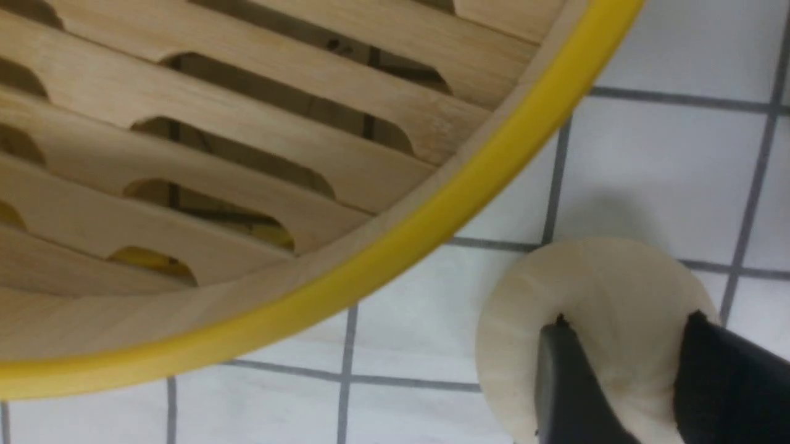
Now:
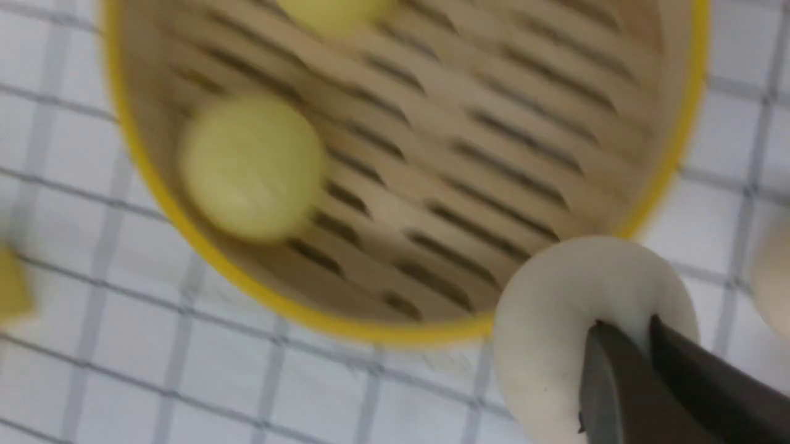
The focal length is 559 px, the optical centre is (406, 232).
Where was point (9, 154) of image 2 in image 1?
out of view
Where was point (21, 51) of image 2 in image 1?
out of view
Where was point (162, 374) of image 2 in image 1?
out of view
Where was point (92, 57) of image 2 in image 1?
out of view
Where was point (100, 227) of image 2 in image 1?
out of view
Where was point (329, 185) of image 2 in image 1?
out of view
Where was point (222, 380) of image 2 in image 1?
out of view
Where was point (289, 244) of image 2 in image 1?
out of view
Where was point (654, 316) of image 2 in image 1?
on the gripper
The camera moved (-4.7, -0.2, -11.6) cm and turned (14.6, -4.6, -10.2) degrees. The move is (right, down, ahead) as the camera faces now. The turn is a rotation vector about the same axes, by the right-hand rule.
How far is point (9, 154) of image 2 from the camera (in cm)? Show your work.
In image 1: out of view, so can't triangulate
Estimated depth ≈ 32.0 cm
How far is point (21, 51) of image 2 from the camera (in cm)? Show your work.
In image 1: out of view, so can't triangulate
Estimated depth ≈ 32.6 cm
